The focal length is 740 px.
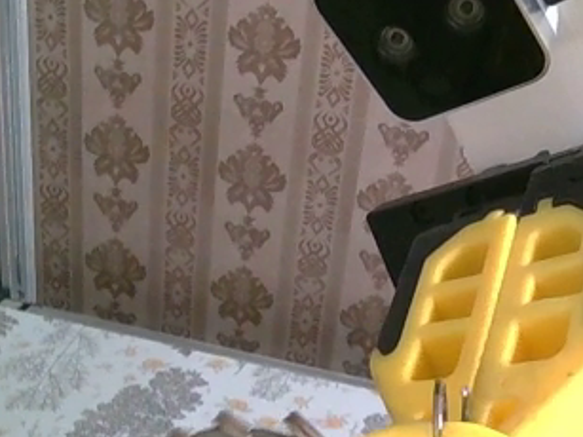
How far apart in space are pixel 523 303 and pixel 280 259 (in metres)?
0.654

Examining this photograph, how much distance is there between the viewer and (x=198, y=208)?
77.9cm

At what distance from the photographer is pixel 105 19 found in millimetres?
726

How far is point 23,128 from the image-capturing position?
0.788 m

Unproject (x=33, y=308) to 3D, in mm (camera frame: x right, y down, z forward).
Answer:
(-254, 89, 799)

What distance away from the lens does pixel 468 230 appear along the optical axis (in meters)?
0.151

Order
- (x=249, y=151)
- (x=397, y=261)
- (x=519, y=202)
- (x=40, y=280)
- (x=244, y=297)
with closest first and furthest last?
(x=519, y=202)
(x=397, y=261)
(x=249, y=151)
(x=244, y=297)
(x=40, y=280)

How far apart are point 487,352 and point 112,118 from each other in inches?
27.07

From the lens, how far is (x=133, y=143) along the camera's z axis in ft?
2.528

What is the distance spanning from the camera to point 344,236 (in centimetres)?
74.4

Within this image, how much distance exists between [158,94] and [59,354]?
0.851ft

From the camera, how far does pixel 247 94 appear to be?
0.714m

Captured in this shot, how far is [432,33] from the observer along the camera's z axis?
15.6 cm

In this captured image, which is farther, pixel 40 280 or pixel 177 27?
pixel 40 280

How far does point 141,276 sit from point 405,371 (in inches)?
28.55

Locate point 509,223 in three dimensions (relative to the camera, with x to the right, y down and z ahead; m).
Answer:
(0.043, 0.001, 0.143)

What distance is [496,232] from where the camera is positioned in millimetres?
143

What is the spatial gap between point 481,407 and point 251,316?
2.327 ft

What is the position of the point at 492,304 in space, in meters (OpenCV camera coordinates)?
(0.036, 0.015, 0.129)

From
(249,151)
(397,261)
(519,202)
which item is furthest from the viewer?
(249,151)

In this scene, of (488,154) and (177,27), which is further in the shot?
(177,27)

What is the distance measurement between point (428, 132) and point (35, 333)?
42.0 cm

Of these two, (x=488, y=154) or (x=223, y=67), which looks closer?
(x=488, y=154)
